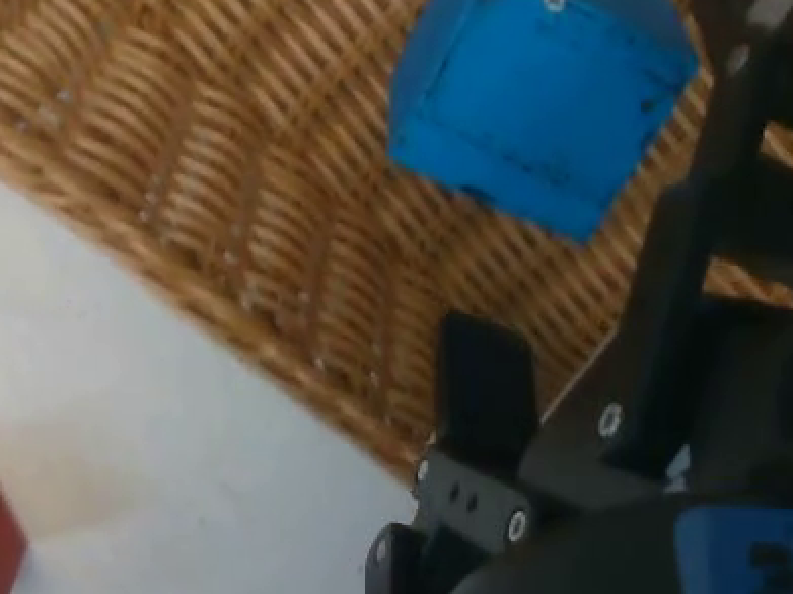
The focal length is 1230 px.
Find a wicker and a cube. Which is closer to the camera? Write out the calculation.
Wicker: pixel (165, 94), depth: about 29.7 cm
Cube: pixel (538, 67), depth: about 25.1 cm
Compare the depths: 25.1 < 29.7
Closer to the camera: cube
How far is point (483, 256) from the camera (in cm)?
34.1
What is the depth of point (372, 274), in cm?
32.7
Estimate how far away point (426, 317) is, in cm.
33.7
